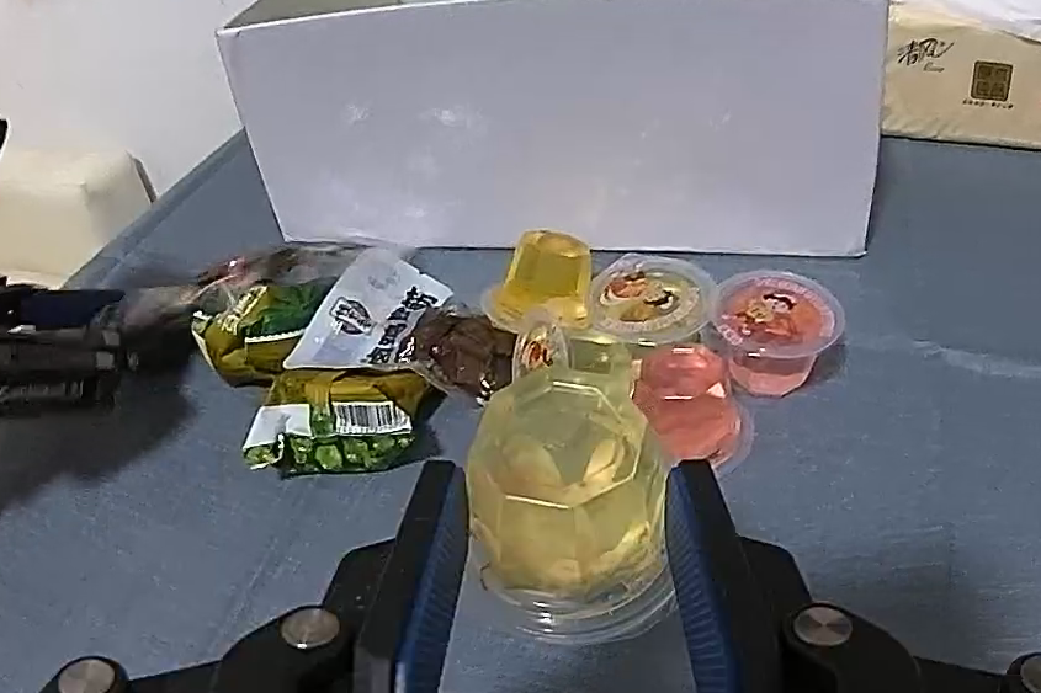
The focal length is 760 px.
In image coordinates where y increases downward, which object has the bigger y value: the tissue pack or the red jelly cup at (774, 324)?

The red jelly cup

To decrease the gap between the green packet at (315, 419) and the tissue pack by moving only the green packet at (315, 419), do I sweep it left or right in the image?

Right

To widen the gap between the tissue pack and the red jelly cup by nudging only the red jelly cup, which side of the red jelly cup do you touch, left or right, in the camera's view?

Right

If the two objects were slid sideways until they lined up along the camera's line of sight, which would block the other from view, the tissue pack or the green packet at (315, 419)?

The green packet

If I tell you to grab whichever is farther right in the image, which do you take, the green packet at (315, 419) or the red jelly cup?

The red jelly cup

